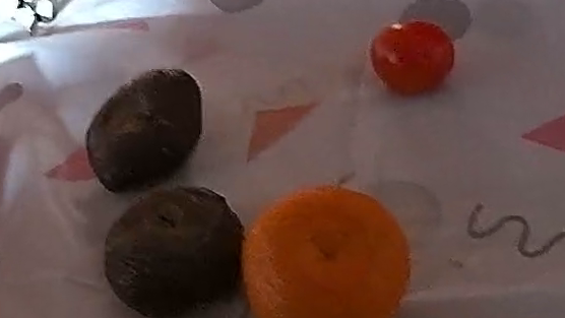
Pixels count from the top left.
Hey, quick one: is the tomato near column 410, row 57 or the orange near column 325, row 254 the smaller object in real life? The tomato
In this wrist-camera image, is the tomato near column 410, row 57 closer to the camera than the orange near column 325, row 254 or farther from it? Farther
The orange near column 325, row 254 stays put; if you carried the tomato near column 410, row 57 there, would you move it right or left across the image? Left
Picture-wise, is the orange near column 325, row 254 up or down from the tomato near column 410, row 57? Down
